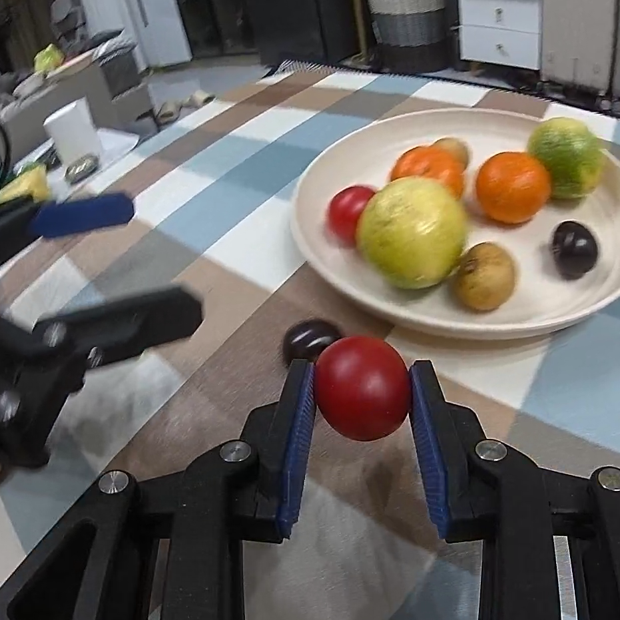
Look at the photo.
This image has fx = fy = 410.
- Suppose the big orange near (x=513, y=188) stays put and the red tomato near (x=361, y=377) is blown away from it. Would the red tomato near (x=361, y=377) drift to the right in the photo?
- No
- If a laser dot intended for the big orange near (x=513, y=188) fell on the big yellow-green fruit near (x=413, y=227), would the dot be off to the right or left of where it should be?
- Left
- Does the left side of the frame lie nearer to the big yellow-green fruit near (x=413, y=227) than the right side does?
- No
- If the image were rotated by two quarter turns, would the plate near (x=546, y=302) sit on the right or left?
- Left
